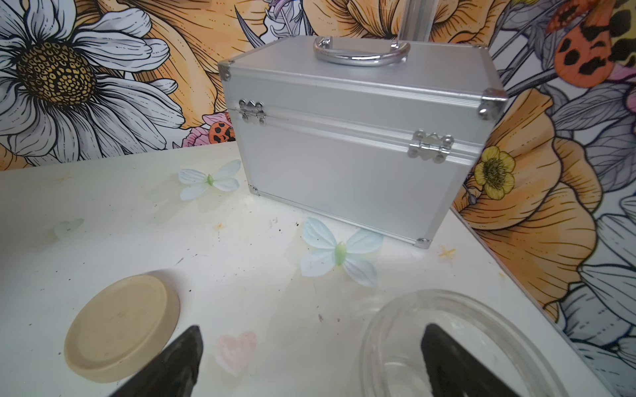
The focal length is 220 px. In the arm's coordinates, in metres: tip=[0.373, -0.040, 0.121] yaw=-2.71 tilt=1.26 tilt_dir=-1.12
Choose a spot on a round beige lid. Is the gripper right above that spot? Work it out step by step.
Round beige lid: at (120, 331)
Spot straight below the gripper: (318, 389)
Error right in the picture ≈ -0.176 m
Error up in the picture ≈ 0.035 m
Picture right, in the arm's axes = (cos(yaw), sin(yaw)) = (cos(-2.71), sin(-2.71)) = (-0.908, -0.418)
Picture up, in the arm's axes = (-sin(yaw), cos(yaw)) = (0.418, -0.908)
Move = error right × picture right + error up × picture up = -0.176 × (-0.908, -0.418) + 0.035 × (0.418, -0.908) = (0.174, 0.042) m
Target = tip + move = (0.373, -0.040) + (0.174, 0.042) = (0.547, 0.002) m
Length of the move = √(0.174² + 0.042²) = 0.179 m
Lined up (within 0.02 m)? 0.179 ≥ 0.02, so no
